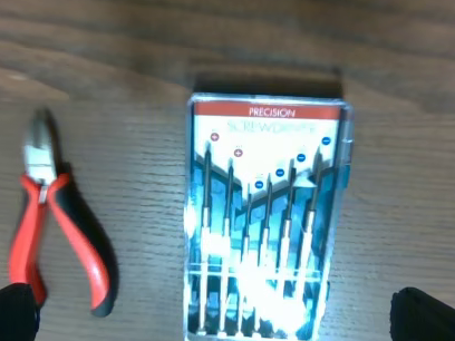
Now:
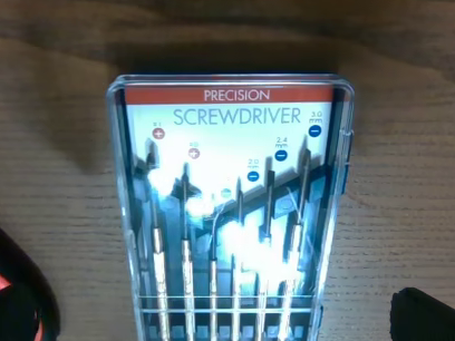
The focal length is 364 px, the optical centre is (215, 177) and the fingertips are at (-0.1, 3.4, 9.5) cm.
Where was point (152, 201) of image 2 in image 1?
[205, 186]
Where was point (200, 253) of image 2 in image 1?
[236, 230]
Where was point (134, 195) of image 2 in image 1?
[192, 181]
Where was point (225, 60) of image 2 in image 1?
[265, 88]
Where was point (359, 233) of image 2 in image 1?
[359, 224]
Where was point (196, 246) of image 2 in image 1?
[235, 224]
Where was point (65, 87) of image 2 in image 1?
[153, 101]
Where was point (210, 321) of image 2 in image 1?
[239, 290]
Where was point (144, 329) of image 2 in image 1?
[187, 294]
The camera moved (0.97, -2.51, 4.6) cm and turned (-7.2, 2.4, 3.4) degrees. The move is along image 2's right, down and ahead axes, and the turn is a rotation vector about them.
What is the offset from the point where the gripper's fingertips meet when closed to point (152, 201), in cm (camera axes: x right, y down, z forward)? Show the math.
Same point in image 1: (205, 186)
Lens distortion: small
Without the rotation = (205, 186) rotated by (7.2, -2.4, -3.4) degrees = (189, 141)
Parallax in y = 141 − 201 = -60 px
Pixels from centre = 141 − 177 = -36 px
Depth = (focal length × move down − pixels from centre × move ahead) / parallax = (364 × (-2.51) − (-36) × 4.6) / (-60) = (-913.64 − (-165.6)) / (-60) = -748.04 / (-60) = 12.5 cm
Right of the camera = (x − centre x) × depth / focal length = (152 − 215) × 12.5 / 364 = -2.2 cm
Down from the camera = (y − centre y) × depth / focal length = (201 − 177) × 12.5 / 364 = 0.8 cm
From the fingertips = (right, down, depth) − fingertips = (-2.2, 0.8, 12.5) − (-0.1, 3.4, 9.5) = (-2.1, -2.6, 3.0) cm
Between the fingers? no
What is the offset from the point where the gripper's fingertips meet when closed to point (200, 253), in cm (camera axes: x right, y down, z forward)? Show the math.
Same point in image 1: (236, 230)
Lens distortion: small
Without the rotation = (236, 230) rotated by (7.2, -2.4, -3.4) degrees = (222, 183)
Parallax in y = 183 − 253 = -70 px
Pixels from centre = 183 − 177 = 6 px
Depth = (focal length × move down − pixels from centre × move ahead) / parallax = (364 × (-2.51) − 6 × 4.6) / (-70) = (-913.64 − 27.6) / (-70) = -941.24 / (-70) = 13.4 cm
Right of the camera = (x − centre x) × depth / focal length = (200 − 215) × 13.4 / 364 = -0.6 cm
Down from the camera = (y − centre y) × depth / focal length = (253 − 177) × 13.4 / 364 = 2.8 cm
From the fingertips = (right, down, depth) − fingertips = (-0.6, 2.8, 13.4) − (-0.1, 3.4, 9.5) = (-0.5, -0.6, 3.9) cm
Between the fingers? no
